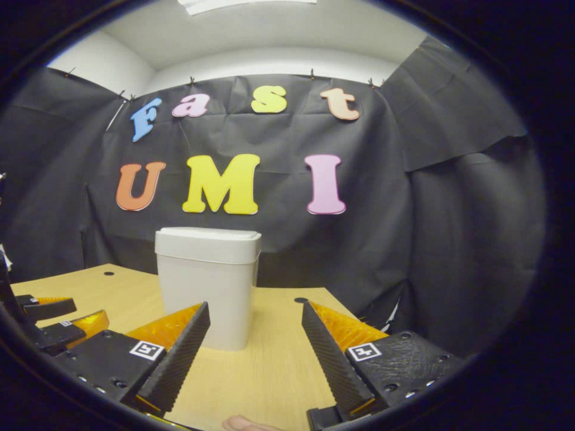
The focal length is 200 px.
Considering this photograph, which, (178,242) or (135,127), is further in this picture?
(135,127)

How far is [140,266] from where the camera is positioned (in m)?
0.716

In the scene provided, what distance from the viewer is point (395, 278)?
29.40 inches

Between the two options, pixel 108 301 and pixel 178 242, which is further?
pixel 108 301

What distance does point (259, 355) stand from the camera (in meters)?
0.311

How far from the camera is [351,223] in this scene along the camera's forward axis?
79.5 cm

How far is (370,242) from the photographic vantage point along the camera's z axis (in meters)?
0.793

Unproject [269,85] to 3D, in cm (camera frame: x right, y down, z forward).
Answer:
(-7.1, -89.0, 89.5)

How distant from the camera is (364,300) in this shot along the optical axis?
748mm

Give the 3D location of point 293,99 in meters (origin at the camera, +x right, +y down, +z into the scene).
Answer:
(0.059, -0.726, 0.880)

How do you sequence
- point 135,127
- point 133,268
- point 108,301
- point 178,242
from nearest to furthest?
point 178,242
point 108,301
point 133,268
point 135,127

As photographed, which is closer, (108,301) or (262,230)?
(108,301)

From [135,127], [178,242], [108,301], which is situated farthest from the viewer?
[135,127]

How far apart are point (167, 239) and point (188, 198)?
572 mm

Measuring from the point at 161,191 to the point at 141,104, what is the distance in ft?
2.874

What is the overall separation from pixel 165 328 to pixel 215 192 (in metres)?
0.780

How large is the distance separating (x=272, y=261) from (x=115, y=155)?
115.6 centimetres

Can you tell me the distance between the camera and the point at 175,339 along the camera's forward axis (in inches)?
2.78

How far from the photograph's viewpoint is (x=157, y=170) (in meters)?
0.783

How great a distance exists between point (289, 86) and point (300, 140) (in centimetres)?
47.0

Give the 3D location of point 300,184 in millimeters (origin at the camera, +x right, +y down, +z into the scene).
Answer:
(59, -151, 805)

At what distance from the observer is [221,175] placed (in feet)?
2.644

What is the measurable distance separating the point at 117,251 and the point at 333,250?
1095mm
